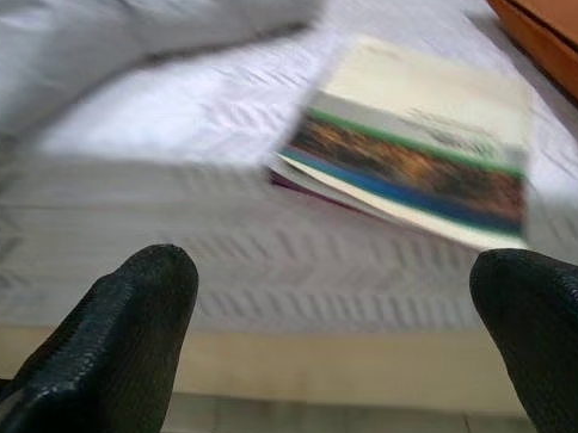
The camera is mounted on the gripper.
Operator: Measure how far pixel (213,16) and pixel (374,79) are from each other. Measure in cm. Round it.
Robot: approximately 17 centimeters
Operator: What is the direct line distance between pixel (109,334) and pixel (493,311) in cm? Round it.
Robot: approximately 7 centimeters
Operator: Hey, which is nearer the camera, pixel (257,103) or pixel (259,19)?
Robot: pixel (257,103)
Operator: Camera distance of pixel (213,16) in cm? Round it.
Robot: approximately 49 centimeters
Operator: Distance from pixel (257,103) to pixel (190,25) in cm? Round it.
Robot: approximately 11 centimeters
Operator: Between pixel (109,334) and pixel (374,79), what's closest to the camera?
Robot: pixel (109,334)
